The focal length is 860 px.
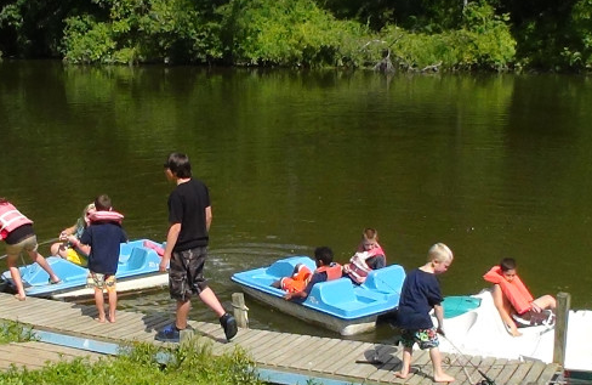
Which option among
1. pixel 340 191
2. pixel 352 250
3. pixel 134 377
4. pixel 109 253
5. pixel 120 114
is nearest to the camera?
pixel 134 377

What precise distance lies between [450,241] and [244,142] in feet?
33.2

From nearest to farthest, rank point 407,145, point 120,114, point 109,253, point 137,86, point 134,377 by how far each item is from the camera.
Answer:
point 134,377, point 109,253, point 407,145, point 120,114, point 137,86

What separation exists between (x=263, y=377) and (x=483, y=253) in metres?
6.68

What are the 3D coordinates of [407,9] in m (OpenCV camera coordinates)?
(5.98, -9.87, 47.32)

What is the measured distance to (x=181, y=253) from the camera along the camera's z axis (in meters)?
8.23

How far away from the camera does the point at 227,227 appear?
15.3 meters

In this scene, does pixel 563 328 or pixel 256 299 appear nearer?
pixel 563 328

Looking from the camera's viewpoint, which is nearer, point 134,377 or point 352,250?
point 134,377

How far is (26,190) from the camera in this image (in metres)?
18.3

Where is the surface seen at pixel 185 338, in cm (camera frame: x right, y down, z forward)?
(-115, 151, 884)

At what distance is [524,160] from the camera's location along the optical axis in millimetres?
21044

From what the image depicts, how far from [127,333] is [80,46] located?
41262mm

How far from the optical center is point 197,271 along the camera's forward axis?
8.36 metres

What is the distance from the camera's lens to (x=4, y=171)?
20.0 meters

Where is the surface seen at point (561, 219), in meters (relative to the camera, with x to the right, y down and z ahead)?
(4.84, 0.49, 15.98)

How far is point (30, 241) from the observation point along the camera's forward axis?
10723mm

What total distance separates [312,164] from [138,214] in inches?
220

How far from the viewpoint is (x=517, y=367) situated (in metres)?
8.26

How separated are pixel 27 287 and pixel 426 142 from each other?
14051 millimetres

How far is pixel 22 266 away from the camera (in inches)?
506

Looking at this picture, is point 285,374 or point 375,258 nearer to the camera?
point 285,374

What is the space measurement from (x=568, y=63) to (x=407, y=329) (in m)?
37.4
